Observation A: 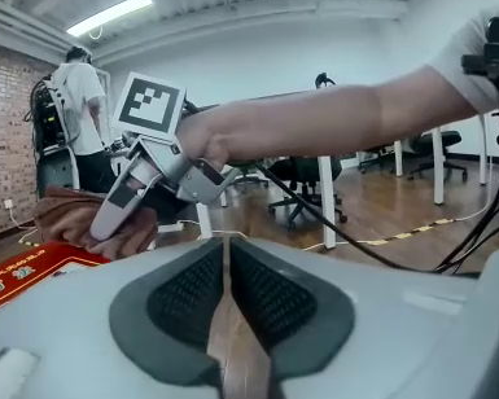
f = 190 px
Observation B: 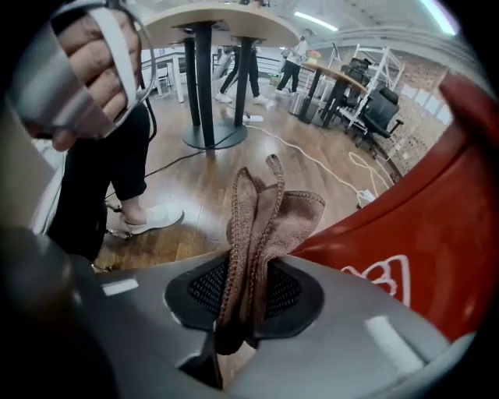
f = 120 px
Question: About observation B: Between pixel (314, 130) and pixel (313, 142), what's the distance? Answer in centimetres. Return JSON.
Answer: {"answer_cm": 32}

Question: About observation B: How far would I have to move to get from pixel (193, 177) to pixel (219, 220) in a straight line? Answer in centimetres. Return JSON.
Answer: {"answer_cm": 28}

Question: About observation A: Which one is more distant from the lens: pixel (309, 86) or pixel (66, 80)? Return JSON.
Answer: {"answer": "pixel (309, 86)"}

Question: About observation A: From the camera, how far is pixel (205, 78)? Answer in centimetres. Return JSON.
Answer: {"answer_cm": 230}

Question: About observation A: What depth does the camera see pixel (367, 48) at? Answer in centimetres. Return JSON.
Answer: {"answer_cm": 209}

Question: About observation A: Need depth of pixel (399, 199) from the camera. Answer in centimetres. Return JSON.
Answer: {"answer_cm": 130}

